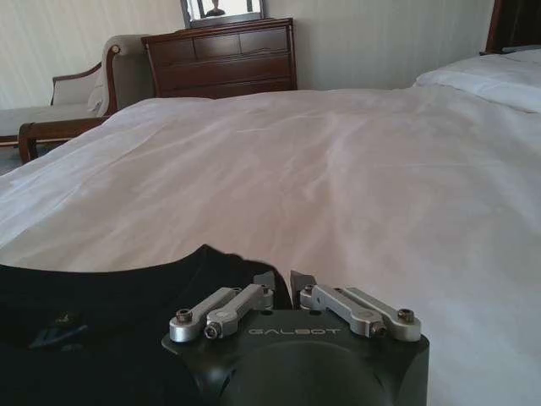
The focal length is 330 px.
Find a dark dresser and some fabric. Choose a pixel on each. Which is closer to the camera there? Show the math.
Dark dresser: at (241, 58), depth: about 248.2 cm
Fabric: at (401, 194), depth: about 38.7 cm
Compare the depths: 38.7 < 248.2
Answer: fabric
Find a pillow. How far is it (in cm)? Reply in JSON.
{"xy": [505, 80], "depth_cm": 73.9}
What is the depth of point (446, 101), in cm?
79.4
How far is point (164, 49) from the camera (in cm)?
251.0
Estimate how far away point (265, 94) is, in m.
1.084
